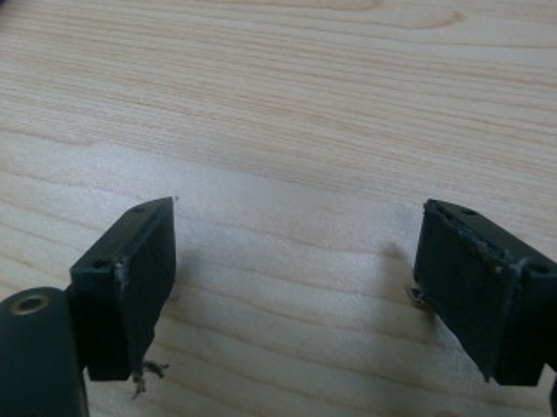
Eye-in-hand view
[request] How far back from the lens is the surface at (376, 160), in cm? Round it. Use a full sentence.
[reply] From where the picture was taken, the surface at (376, 160) is about 12 cm away.
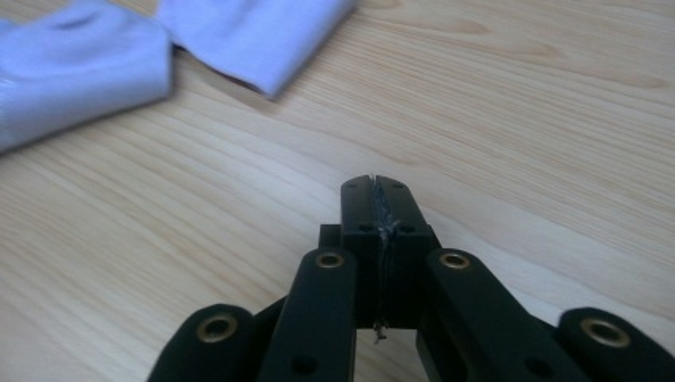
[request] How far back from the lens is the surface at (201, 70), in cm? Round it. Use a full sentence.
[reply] From where the picture was taken, the surface at (201, 70) is about 17 cm away.
